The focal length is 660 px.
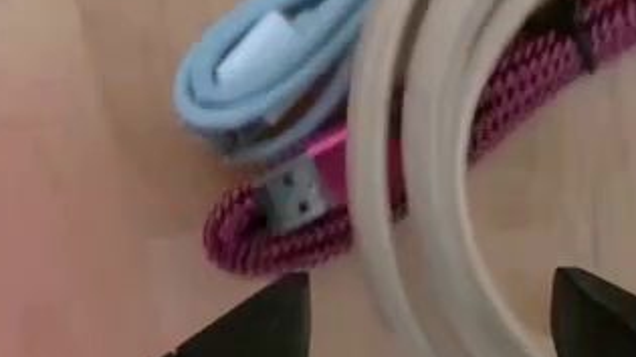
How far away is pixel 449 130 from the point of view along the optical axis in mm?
112

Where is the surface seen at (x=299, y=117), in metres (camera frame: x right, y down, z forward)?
(-0.003, -0.012, 0.128)

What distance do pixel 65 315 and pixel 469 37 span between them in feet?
0.36

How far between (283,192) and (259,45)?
0.03 m

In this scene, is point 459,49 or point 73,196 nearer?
point 459,49

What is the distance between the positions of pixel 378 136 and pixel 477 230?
4.5cm

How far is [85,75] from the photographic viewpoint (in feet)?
0.47

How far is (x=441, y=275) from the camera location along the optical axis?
120 millimetres

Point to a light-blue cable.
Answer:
(273, 41)

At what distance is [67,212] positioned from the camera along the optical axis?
0.15 metres

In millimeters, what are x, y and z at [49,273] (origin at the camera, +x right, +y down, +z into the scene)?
(-61, 22, 153)

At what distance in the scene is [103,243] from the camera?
0.15m

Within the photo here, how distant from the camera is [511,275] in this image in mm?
146

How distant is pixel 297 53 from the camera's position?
0.12m

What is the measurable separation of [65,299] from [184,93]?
0.06 meters

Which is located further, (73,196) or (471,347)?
(73,196)

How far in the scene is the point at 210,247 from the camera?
141 millimetres
